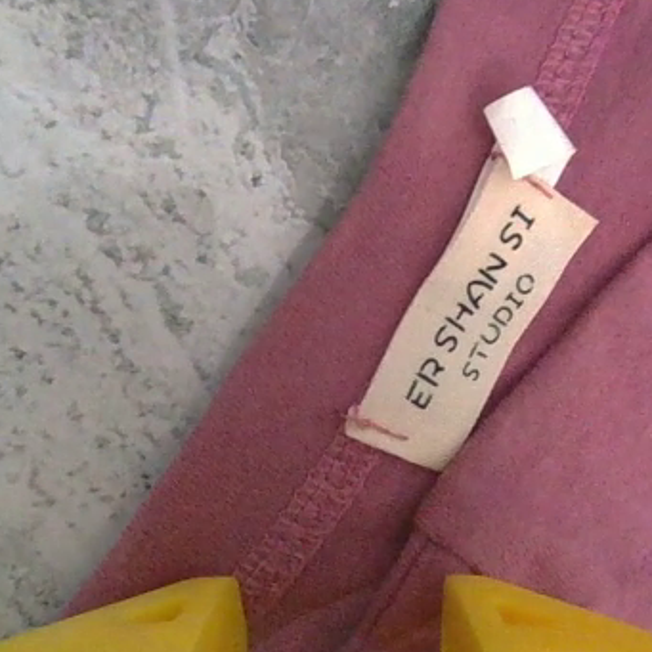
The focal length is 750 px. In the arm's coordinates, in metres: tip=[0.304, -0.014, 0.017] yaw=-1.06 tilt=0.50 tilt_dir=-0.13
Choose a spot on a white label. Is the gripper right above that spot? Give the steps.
White label: at (480, 326)
Spot straight below the gripper: (327, 605)
Offset right in the picture ≈ 0.021 m
Offset up in the picture ≈ 0.035 m
Picture right, in the arm's axes = (cos(yaw), sin(yaw)) = (cos(-1.06), sin(-1.06)) = (0.489, -0.872)
Picture up, in the arm's axes = (-sin(yaw), cos(yaw)) = (0.872, 0.489)
Move = offset right · picture right + offset up · picture up = 0.021 · (0.489, -0.872) + 0.035 · (0.872, 0.489) = (0.041, -0.001) m
Goal = tip + move = (0.304, -0.014) + (0.041, -0.001) = (0.345, -0.015) m
Distance to move = √(0.041² + (-0.001)²) = 0.041 m
Lined up (within 0.02 m)? 0.041 ≥ 0.02, so no
